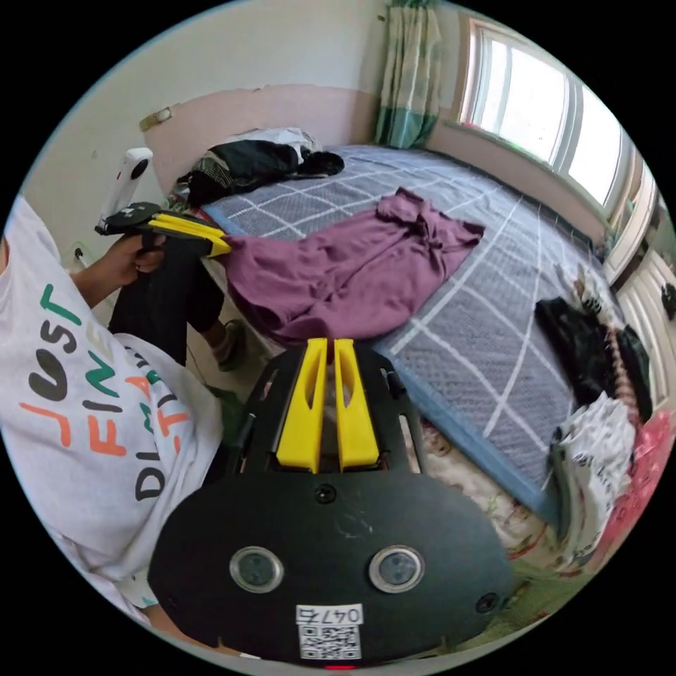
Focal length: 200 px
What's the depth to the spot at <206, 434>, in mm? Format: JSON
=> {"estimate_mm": 272}
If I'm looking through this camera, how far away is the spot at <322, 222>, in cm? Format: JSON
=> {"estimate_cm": 46.3}
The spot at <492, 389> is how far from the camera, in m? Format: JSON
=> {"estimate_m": 0.266}
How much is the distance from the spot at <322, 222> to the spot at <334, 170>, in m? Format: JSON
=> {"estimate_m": 0.463}
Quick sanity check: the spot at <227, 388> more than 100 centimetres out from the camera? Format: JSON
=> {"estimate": false}
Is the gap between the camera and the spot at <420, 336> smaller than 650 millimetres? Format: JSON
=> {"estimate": true}
